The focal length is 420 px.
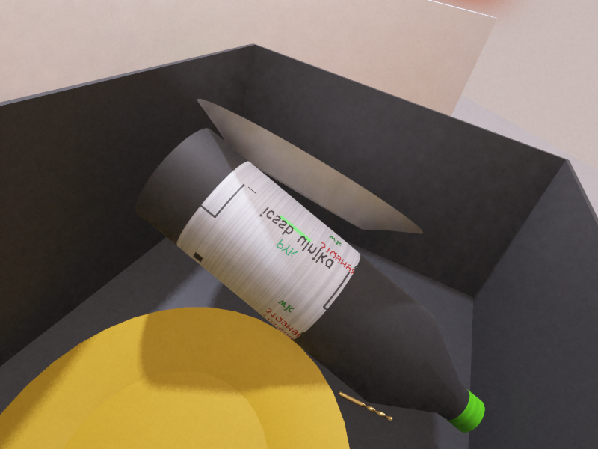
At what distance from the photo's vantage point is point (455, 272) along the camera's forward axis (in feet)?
1.913

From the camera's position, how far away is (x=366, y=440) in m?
0.377

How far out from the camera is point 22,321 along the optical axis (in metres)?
0.351

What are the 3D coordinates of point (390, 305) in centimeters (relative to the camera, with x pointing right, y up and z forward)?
(6.7, -5.9, 31.1)

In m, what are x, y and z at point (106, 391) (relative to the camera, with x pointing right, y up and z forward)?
(-0.148, -0.128, 0.327)

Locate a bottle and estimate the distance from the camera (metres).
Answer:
(304, 279), 0.300 metres

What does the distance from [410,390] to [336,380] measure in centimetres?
12.5

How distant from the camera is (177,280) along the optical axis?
1.561 ft

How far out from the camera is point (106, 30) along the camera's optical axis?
2.271ft

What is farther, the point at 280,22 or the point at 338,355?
the point at 280,22

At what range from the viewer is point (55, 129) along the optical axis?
301 millimetres

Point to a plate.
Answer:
[306,173]

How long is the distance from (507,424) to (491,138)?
11.95 inches

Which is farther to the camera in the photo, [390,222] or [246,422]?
[390,222]

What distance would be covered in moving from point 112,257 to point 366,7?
74.5 cm

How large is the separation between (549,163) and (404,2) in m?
0.612

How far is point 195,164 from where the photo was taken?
0.300 meters

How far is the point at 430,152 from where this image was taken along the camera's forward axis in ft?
1.711
